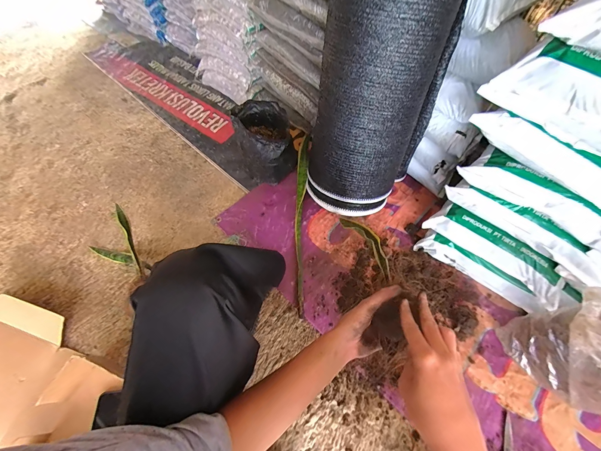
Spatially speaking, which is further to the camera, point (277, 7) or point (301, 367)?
point (277, 7)

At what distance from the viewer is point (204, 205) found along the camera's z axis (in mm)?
902

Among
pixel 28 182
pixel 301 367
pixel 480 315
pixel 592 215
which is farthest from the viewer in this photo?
pixel 28 182

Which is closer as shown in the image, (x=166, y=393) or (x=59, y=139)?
(x=166, y=393)

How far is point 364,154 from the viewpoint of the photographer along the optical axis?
0.660m

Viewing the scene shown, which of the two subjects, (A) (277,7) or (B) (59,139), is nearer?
(A) (277,7)

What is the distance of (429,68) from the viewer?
572mm

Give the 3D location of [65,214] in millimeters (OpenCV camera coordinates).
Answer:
(-780, -38, 902)

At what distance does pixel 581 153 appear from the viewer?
0.503 m

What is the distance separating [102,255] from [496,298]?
1.137 metres

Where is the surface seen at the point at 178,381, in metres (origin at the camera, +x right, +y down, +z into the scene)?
(-0.139, 0.177, 0.309)

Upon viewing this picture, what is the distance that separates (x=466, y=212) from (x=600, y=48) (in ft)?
1.252

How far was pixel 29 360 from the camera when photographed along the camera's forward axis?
66.5 centimetres

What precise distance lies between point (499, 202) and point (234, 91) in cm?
99.1

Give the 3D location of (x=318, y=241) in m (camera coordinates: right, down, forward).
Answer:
(0.056, 0.050, 0.832)

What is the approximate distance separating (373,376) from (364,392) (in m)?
0.040

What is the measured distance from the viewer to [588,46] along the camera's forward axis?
401mm

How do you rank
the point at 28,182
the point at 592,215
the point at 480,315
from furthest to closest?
the point at 28,182
the point at 480,315
the point at 592,215

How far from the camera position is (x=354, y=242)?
832 millimetres

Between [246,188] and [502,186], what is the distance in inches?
28.42

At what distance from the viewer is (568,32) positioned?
40.1 centimetres

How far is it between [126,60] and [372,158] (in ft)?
4.055

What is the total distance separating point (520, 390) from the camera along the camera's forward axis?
64.1cm
